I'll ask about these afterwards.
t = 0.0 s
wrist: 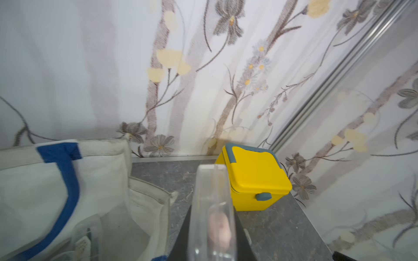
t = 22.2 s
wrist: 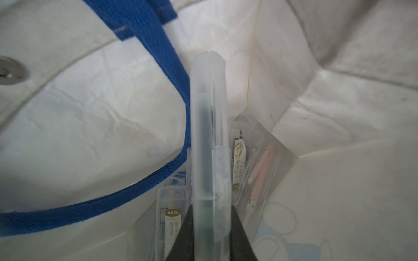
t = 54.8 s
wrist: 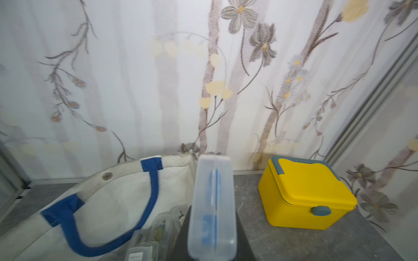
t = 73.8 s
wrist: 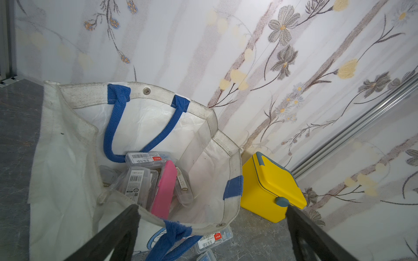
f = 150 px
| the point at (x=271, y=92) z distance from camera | 56 centimeters. |
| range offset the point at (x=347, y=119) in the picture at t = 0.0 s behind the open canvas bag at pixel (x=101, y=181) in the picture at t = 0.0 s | 29 centimeters. |
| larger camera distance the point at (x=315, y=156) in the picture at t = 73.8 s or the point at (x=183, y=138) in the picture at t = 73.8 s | The point at (x=315, y=156) in the picture at t = 73.8 s. |
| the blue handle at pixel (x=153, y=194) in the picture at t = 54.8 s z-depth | 33 centimeters. |
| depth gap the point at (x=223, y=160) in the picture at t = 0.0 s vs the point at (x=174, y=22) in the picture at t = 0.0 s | 14 centimeters. |
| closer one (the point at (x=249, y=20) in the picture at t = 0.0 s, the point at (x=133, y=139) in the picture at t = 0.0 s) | The point at (x=249, y=20) in the picture at t = 0.0 s. |
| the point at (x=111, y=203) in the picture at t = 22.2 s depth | 15 centimeters. |
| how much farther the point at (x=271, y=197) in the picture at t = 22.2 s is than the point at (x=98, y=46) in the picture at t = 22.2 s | 13 centimeters. |
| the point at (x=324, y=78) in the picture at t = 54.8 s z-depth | 49 centimeters. |
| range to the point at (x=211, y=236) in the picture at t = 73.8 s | 36 centimeters. |
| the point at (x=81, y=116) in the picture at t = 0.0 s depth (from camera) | 35 centimeters. |
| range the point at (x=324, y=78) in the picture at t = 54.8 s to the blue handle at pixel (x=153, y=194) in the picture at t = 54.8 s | 61 centimeters. |
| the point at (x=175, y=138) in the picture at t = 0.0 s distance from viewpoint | 51 centimeters. |
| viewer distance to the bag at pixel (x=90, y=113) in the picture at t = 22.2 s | 11 centimeters. |
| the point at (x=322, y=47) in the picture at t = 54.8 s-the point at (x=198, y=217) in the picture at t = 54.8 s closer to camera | The point at (x=198, y=217) in the picture at t = 54.8 s. |
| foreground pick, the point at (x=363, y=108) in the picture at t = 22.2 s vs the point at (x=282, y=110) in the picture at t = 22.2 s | The point at (x=363, y=108) in the picture at t = 22.2 s. |
